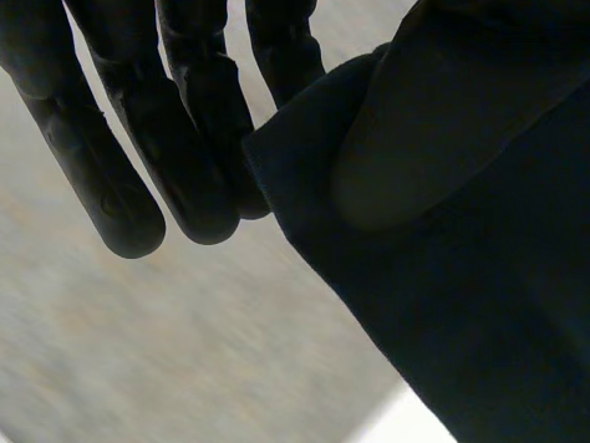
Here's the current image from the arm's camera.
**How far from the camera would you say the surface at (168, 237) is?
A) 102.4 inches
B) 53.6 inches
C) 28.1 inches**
C)

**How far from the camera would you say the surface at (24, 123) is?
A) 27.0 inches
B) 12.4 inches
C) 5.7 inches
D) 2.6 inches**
A)

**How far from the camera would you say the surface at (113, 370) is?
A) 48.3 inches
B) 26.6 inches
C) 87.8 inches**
B)

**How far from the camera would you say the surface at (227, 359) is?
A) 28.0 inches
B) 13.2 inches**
A)

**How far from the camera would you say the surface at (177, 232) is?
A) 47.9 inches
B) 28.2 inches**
B)

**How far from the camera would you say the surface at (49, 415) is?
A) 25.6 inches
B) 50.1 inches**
A)

